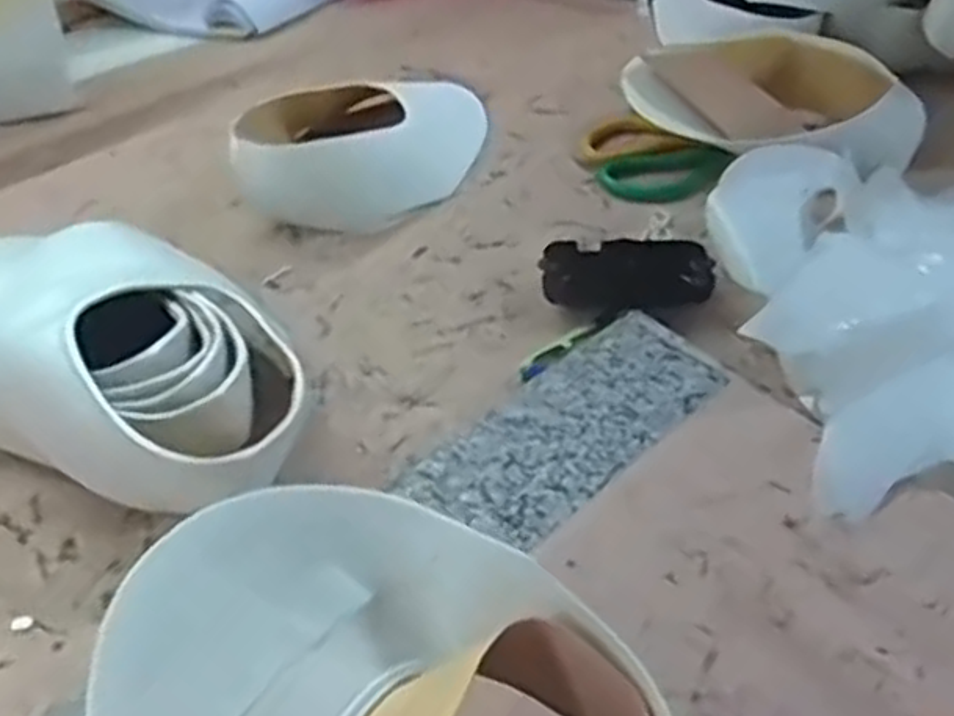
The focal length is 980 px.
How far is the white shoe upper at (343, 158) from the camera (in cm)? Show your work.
Opposite edges: (229, 162), (488, 129)
True size ≈ 20.0 cm
Size in the image = √((488 - 229)² + (162 - 129)²) = 261 px
Depth = focal length × true size / size in the image = 980 × 20.0 / 261 = 75.1 cm
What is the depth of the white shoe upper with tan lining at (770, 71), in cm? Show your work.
Opposite edges: (621, 72), (926, 117)
True size ≈ 23.8 cm
Size in the image = √((926 - 621)² + (117 - 72)²) = 308 px
Depth = focal length × true size / size in the image = 980 × 23.8 / 308 = 75.7 cm
